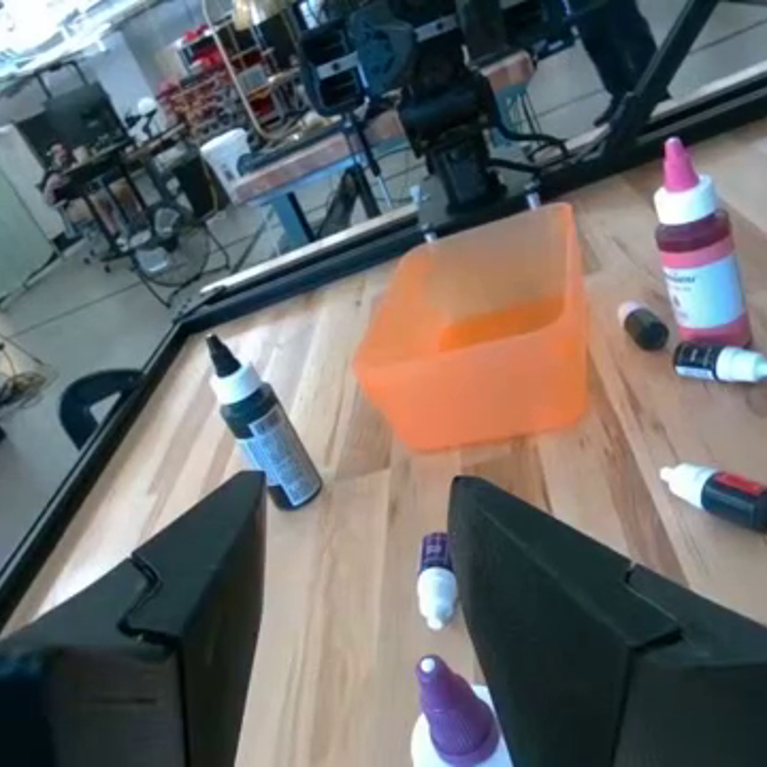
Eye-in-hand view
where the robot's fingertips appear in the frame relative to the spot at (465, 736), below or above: Above
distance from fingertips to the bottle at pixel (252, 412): 300mm
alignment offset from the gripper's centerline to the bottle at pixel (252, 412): Left: 43mm, down: 96mm
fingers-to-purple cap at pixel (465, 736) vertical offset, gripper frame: Down: 61mm
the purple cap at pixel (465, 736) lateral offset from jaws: Right: 23mm
